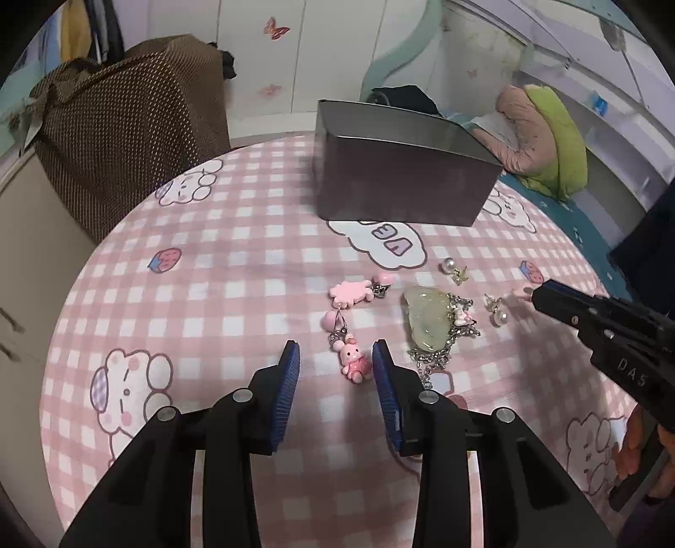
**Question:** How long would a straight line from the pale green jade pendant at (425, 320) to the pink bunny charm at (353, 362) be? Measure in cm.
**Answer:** Somewhere around 4.8 cm.

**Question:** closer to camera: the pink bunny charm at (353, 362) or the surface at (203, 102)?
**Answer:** The pink bunny charm at (353, 362).

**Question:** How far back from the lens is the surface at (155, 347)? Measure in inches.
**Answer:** Estimated at 4.7 in.

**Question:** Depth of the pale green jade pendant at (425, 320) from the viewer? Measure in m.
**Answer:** About 0.143 m.

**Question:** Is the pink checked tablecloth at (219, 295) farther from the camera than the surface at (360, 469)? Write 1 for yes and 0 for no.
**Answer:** 1

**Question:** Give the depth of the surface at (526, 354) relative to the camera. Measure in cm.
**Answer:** Close to 14.5 cm.

